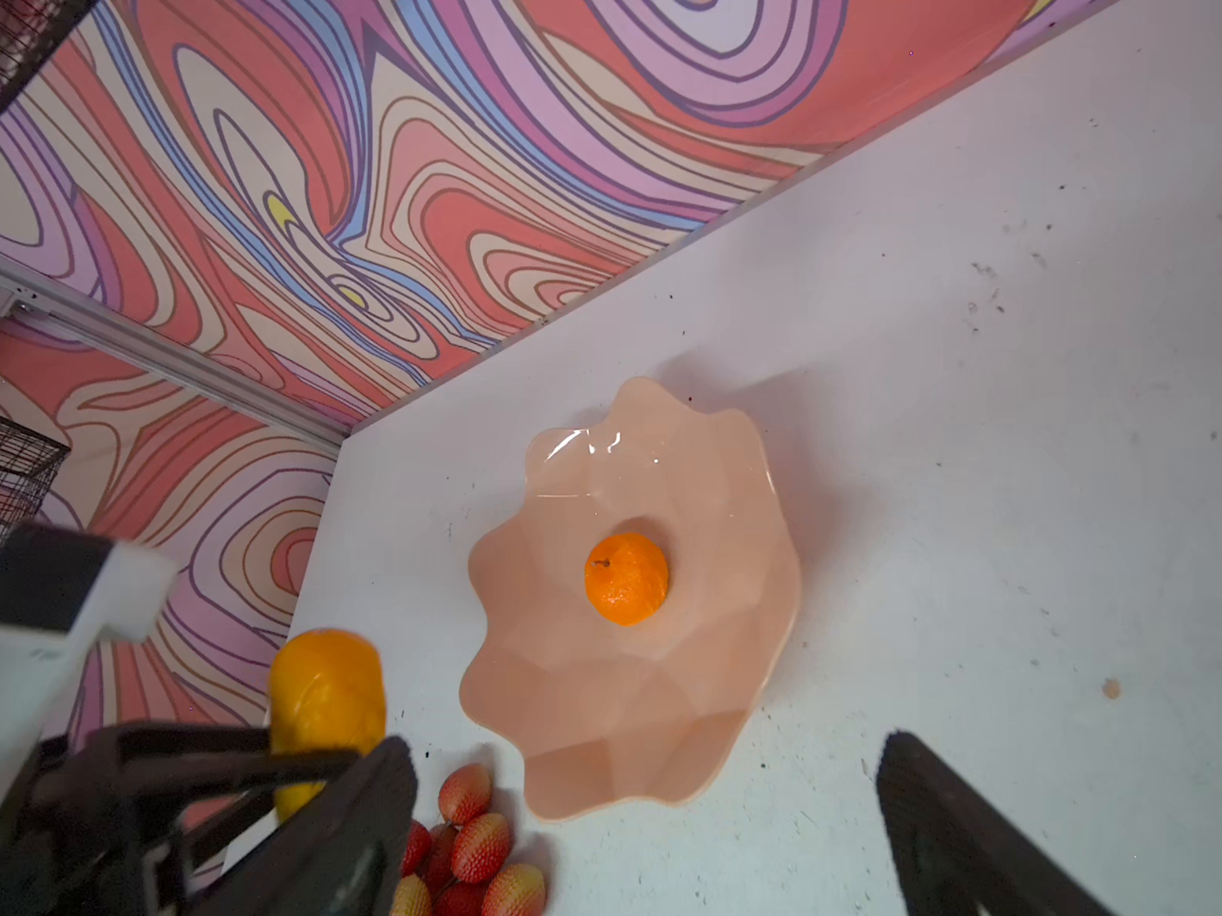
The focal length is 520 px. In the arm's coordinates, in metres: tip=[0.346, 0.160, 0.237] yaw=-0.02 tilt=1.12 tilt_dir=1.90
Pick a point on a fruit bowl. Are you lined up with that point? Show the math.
Fruit bowl: at (619, 708)
Going straight down, the gripper lands at: (903, 780)
Gap right in the image ~ -0.160 m
Gap up in the image ~ 0.042 m
Image right, in the arm's axes = (cos(yaw), sin(yaw)) = (cos(-0.02), sin(-0.02)) = (1.000, -0.020)
Image up, in the arm's axes = (-sin(yaw), cos(yaw)) = (0.020, 1.000)
Move = gap right * image right + gap up * image up = -0.160 * (1.000, -0.020) + 0.042 * (0.020, 1.000) = (-0.159, 0.045) m
Target = tip + move = (0.346, 0.160) + (-0.159, 0.045) = (0.187, 0.205) m
Distance to move = sqrt((-0.159)**2 + 0.045**2) = 0.165 m
Lined up (within 0.02 m)? 0.165 >= 0.02, so no
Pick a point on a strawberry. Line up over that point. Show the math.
Strawberry: at (515, 893)
Going straight down, the gripper lands at: (903, 780)
Gap right in the image ~ -0.228 m
Gap up in the image ~ -0.052 m
Image right, in the arm's axes = (cos(yaw), sin(yaw)) = (cos(-0.02), sin(-0.02)) = (1.000, -0.020)
Image up, in the arm's axes = (-sin(yaw), cos(yaw)) = (0.020, 1.000)
Move = gap right * image right + gap up * image up = -0.228 * (1.000, -0.020) + (-0.052) * (0.020, 1.000) = (-0.229, -0.047) m
Target = tip + move = (0.346, 0.160) + (-0.229, -0.047) = (0.117, 0.113) m
Distance to move = sqrt((-0.229)**2 + (-0.047)**2) = 0.234 m
Already lined up (within 0.02 m)? 0.234 >= 0.02, so no
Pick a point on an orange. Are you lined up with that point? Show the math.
Orange: at (624, 566)
Going straight down, the gripper lands at: (903, 780)
Gap right in the image ~ -0.135 m
Gap up in the image ~ 0.118 m
Image right, in the arm's axes = (cos(yaw), sin(yaw)) = (cos(-0.02), sin(-0.02)) = (1.000, -0.020)
Image up, in the arm's axes = (-sin(yaw), cos(yaw)) = (0.020, 1.000)
Move = gap right * image right + gap up * image up = -0.135 * (1.000, -0.020) + 0.118 * (0.020, 1.000) = (-0.133, 0.121) m
Target = tip + move = (0.346, 0.160) + (-0.133, 0.121) = (0.213, 0.281) m
Distance to move = sqrt((-0.133)**2 + 0.121**2) = 0.180 m
Lined up (within 0.02 m)? 0.180 >= 0.02, so no
